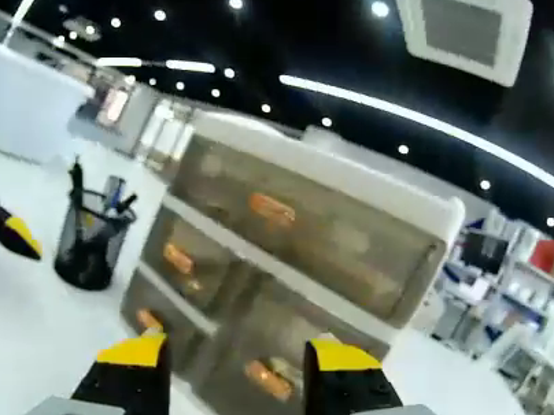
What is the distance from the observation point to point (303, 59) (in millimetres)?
3362

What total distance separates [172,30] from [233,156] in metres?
4.67

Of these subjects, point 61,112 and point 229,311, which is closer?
point 229,311

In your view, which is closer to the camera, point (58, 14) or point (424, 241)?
point (424, 241)

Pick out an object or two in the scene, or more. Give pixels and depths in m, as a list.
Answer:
- pen holder [93,237]: 0.276 m

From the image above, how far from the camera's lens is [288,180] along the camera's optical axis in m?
0.20

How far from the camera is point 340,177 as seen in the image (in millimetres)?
180

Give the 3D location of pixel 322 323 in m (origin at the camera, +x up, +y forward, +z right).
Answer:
(-0.073, 0.173, 0.030)

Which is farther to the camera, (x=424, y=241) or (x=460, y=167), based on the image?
(x=460, y=167)

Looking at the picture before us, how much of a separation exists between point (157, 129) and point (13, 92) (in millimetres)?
5232

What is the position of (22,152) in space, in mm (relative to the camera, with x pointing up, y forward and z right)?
(142, 520, -641)

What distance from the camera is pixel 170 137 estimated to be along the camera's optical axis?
527.5 centimetres

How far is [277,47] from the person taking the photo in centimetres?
331.3

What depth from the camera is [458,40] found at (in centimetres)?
152.6

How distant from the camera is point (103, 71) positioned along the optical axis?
4473 mm

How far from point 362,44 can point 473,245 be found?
2324 mm

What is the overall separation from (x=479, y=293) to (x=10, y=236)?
3156 mm

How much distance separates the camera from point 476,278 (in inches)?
91.75
